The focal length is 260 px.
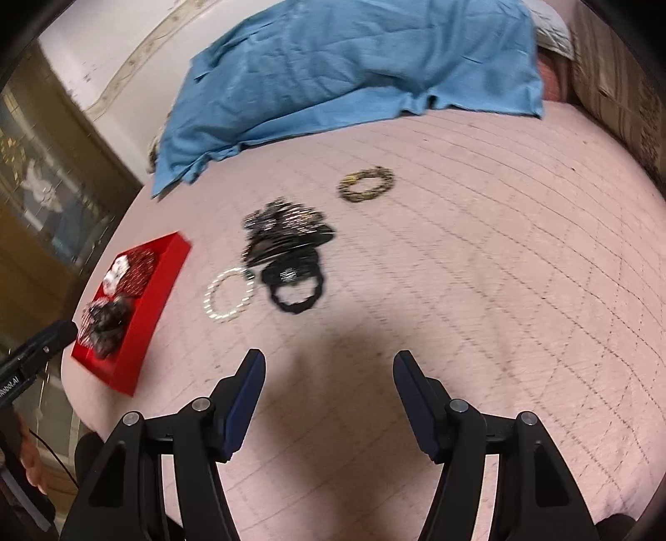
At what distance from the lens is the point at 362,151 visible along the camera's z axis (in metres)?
0.321

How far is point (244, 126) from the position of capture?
1.560ft

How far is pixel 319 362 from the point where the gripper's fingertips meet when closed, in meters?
0.057

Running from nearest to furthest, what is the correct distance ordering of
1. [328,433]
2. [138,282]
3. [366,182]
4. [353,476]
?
[353,476]
[328,433]
[366,182]
[138,282]

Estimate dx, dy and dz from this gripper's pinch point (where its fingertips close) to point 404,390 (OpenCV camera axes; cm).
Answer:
(2.9, 0.5, -3.6)

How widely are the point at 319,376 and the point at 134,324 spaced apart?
0.782 feet

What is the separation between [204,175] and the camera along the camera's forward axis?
510 mm

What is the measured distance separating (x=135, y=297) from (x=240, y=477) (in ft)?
1.065

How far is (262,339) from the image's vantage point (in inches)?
8.30

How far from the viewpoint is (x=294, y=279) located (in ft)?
0.761

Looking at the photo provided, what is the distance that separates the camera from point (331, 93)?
391mm

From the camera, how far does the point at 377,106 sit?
380 mm

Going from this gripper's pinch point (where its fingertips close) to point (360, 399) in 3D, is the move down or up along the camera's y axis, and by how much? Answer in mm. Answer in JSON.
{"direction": "down", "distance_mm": 38}

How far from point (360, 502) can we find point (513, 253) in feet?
0.710

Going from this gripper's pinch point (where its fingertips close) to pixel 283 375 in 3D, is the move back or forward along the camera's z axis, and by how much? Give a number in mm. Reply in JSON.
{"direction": "forward", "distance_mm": 57}

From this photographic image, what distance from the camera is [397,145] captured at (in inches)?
11.98

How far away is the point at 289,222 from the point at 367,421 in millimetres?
178

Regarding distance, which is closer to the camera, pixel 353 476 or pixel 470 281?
pixel 353 476

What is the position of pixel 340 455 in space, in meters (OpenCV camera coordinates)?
(0.007, 0.109, 0.139)

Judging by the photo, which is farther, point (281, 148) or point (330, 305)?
point (281, 148)

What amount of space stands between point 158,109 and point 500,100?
121.2 centimetres

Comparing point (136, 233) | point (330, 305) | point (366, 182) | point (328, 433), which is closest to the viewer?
point (328, 433)

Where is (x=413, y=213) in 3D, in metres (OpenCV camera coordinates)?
(0.082, -0.072, 0.231)

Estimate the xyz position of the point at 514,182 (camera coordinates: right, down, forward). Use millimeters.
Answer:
(199, -112, 203)

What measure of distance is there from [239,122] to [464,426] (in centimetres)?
62.5

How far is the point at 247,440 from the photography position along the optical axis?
0.162 metres
